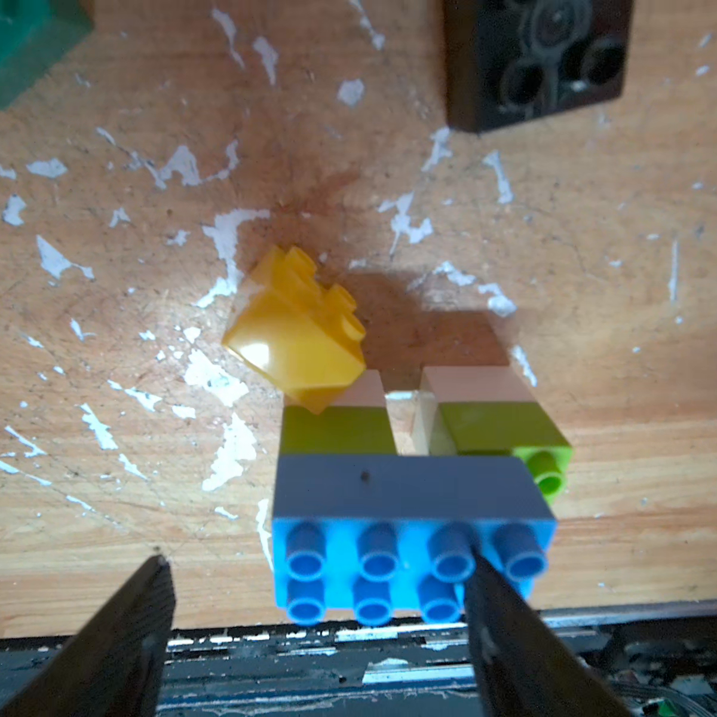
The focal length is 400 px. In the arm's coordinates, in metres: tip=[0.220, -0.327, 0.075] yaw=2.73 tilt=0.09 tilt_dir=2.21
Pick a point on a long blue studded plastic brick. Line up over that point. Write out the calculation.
Long blue studded plastic brick: pixel (379, 521)
Spot straight below the gripper: (312, 575)
Gap right in the image: about 0.015 m
Gap up in the image: about 0.015 m
Image right, in the arm's axes = (cos(yaw), sin(yaw)) = (cos(2.73), sin(2.73)) = (-0.916, 0.400)
Image up, in the arm's axes = (-sin(yaw), cos(yaw)) = (-0.400, -0.916)
Move = gap right * image right + gap up * image up = 0.015 * (-0.916, 0.400) + 0.015 * (-0.400, -0.916) = (-0.020, -0.008) m
Target = tip + move = (0.220, -0.327) + (-0.020, -0.008) = (0.200, -0.335) m
Length of the move = sqrt((-0.020)^2 + (-0.008)^2) = 0.022 m
Lined up already (within 0.02 m)? 0.022 >= 0.02, so no
